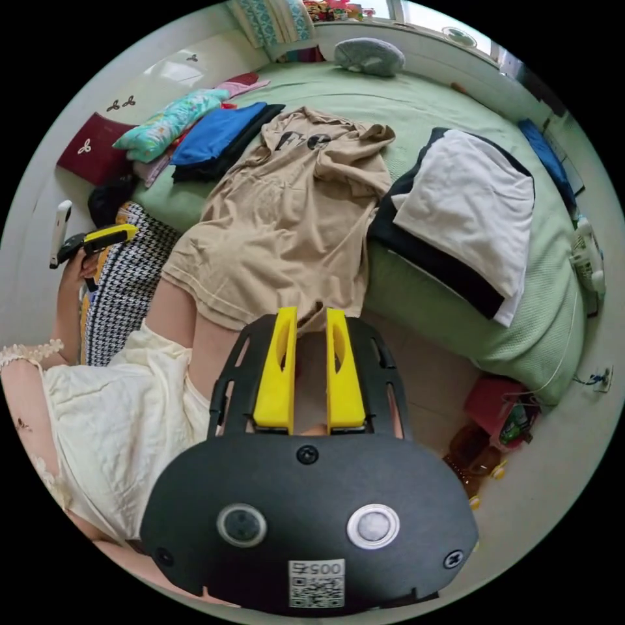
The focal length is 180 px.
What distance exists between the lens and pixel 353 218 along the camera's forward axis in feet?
1.090

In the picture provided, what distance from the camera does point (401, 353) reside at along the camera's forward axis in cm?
76.0

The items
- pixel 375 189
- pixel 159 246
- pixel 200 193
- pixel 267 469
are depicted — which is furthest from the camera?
pixel 159 246

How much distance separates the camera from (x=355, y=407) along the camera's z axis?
64 millimetres

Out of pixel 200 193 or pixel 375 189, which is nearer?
pixel 375 189

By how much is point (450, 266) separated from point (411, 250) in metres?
0.076

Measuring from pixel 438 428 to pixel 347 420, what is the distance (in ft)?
3.416

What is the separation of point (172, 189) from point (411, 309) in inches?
35.94

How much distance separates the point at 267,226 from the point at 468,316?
473 mm

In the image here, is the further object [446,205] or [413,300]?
[413,300]

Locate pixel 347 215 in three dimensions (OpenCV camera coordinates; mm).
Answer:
(68, -206, 338)

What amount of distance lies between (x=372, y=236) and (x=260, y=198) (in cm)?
29.9

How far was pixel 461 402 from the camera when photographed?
27.41 inches

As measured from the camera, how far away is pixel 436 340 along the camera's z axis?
37.0cm

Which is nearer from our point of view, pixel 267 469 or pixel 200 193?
pixel 267 469

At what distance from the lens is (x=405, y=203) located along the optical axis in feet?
0.814

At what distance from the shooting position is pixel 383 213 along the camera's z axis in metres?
0.280

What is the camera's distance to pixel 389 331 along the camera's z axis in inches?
30.53

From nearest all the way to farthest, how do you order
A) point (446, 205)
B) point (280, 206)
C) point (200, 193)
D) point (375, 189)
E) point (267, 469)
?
1. point (267, 469)
2. point (446, 205)
3. point (375, 189)
4. point (280, 206)
5. point (200, 193)

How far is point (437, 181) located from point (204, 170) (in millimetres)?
614

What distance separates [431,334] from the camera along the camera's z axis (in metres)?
0.365

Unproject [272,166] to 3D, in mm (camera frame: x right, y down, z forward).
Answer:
(-115, -408, 390)

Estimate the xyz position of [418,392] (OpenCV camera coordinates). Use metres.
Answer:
(0.491, 0.362, 0.732)
